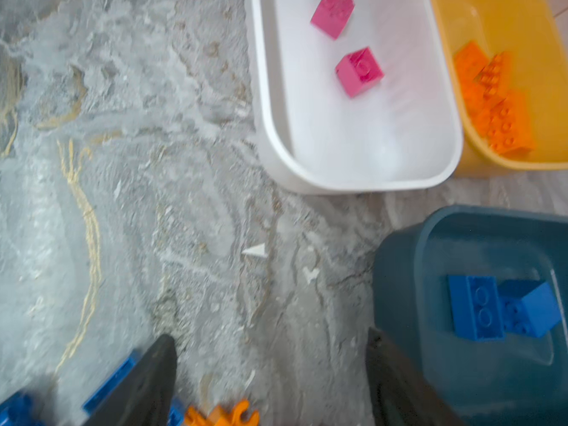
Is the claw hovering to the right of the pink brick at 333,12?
no
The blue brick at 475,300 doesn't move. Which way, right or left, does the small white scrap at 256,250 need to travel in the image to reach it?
right
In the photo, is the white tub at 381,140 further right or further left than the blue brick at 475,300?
left
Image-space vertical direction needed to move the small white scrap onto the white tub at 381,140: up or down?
up
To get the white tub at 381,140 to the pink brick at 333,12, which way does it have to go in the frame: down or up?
up
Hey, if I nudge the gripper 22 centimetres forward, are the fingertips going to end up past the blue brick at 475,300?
yes
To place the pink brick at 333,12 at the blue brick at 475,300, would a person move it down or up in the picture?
down
